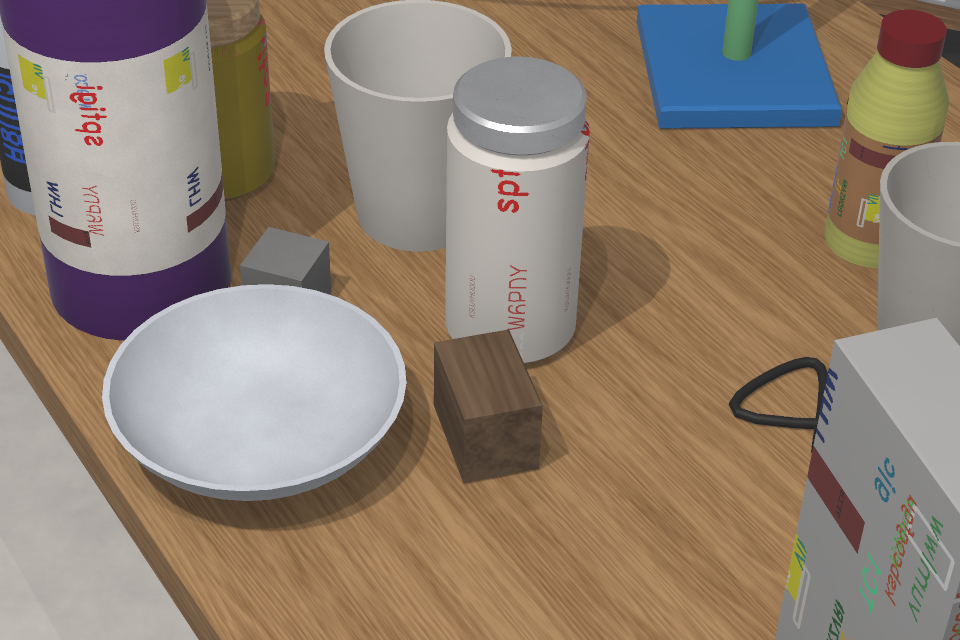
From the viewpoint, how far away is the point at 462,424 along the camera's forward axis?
0.769m

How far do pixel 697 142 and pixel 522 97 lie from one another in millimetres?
235

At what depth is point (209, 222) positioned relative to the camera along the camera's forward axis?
84.1cm

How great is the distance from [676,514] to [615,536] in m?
0.030

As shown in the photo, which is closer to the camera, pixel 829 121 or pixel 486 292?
pixel 486 292

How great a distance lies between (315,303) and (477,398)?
0.105m

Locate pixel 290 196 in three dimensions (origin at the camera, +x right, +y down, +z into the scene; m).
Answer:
(-0.099, -0.064, 0.943)

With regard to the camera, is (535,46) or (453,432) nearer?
(453,432)

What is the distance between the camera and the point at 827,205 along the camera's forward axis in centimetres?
94.6

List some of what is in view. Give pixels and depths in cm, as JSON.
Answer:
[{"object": "bowl", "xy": [254, 391], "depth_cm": 82.5}, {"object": "block", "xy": [487, 405], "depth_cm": 76.8}]

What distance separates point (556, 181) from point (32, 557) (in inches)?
48.14

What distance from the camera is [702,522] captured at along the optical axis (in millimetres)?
775

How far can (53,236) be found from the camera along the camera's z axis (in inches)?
32.65

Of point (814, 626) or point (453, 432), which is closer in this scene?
point (814, 626)

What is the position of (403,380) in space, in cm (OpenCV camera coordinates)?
(-3.3, 2.6, 79.0)

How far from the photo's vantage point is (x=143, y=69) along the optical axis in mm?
763

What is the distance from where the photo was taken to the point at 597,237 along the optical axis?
92.2cm

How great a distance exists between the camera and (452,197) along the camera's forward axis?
0.800 metres
